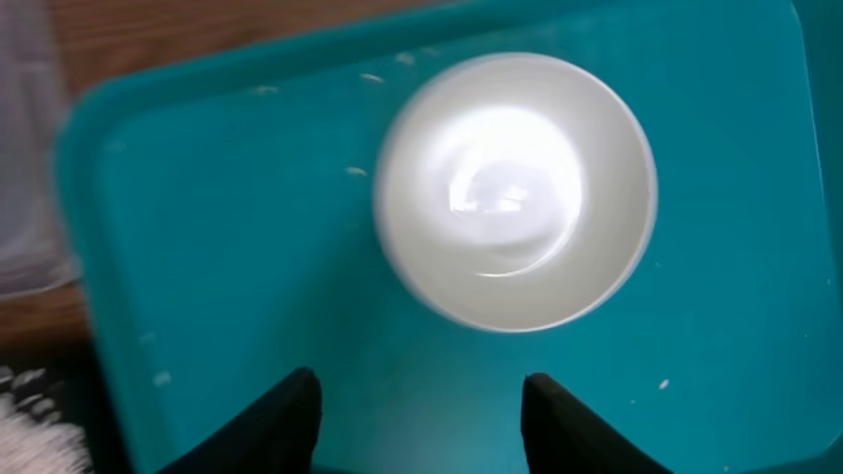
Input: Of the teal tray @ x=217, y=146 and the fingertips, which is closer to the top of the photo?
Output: The teal tray @ x=217, y=146.
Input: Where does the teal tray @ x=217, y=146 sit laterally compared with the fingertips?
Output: 10.5 centimeters left.
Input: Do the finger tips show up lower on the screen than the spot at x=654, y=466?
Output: No.
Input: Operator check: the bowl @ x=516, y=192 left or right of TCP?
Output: Right.
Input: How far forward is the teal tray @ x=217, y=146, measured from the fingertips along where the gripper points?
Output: 14.6 centimeters.
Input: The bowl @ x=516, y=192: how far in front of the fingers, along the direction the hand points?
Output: 13.5 centimeters.
